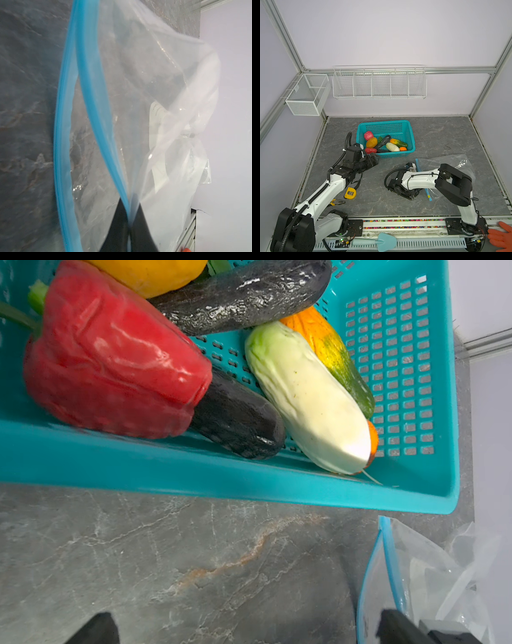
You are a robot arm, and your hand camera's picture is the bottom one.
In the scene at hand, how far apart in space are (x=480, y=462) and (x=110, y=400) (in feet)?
2.636

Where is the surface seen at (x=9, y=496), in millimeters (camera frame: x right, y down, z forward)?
(-124, 21, 145)

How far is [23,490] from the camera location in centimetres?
14.9

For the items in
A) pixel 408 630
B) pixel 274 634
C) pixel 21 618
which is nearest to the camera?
pixel 408 630

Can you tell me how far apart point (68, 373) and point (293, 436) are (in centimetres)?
16.7

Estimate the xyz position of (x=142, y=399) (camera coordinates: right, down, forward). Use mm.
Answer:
(-48, -21, 125)

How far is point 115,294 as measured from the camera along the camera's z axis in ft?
0.352

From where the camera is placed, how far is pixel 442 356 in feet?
0.936

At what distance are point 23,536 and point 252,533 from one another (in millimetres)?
155

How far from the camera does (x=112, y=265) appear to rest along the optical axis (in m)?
0.144

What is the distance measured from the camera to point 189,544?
0.686ft

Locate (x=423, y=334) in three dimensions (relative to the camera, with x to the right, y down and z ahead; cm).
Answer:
(15.8, -10.4, 29.8)

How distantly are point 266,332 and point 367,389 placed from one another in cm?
12.0

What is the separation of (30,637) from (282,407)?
20.0 centimetres

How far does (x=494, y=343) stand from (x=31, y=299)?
894mm

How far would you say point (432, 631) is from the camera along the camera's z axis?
21.6 cm

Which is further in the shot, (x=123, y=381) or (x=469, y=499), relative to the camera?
(x=469, y=499)

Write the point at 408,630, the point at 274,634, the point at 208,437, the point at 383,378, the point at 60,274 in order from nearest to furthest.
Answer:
1. the point at 408,630
2. the point at 60,274
3. the point at 208,437
4. the point at 274,634
5. the point at 383,378

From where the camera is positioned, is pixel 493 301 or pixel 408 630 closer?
pixel 408 630

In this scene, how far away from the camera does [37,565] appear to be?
15.0cm

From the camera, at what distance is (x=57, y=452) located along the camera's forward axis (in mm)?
73

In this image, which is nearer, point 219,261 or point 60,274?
point 60,274

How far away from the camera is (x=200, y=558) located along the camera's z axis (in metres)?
0.214
